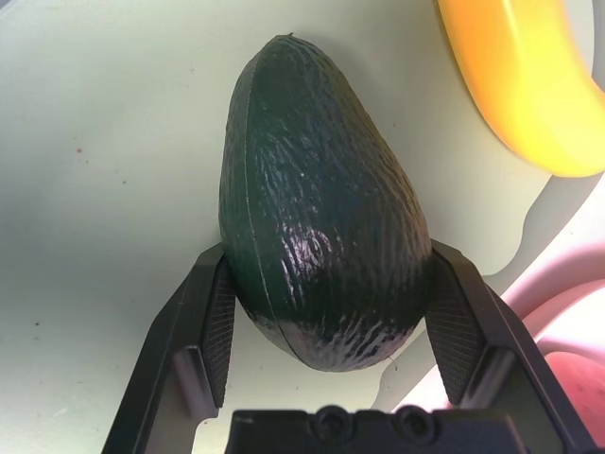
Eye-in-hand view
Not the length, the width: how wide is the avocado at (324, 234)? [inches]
About 2.1 inches, judging by the image.
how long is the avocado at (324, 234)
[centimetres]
Around 8.7 centimetres, longest side.
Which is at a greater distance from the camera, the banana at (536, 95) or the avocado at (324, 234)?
Probably the banana.
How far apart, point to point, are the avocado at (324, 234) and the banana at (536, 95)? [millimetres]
roughly 106 millimetres
